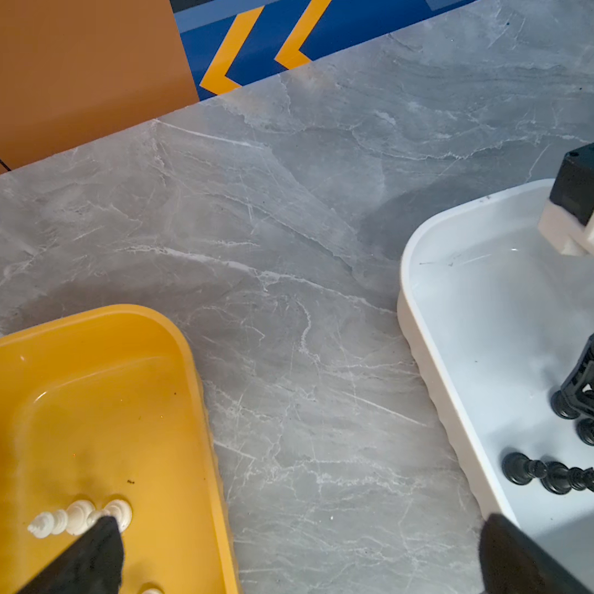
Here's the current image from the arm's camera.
To be in line with the yellow tub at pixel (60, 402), the fingertips should slide 0.177 m left.
Measured along the approach axis, the fingertips are short of the yellow tub by 0.165 m.
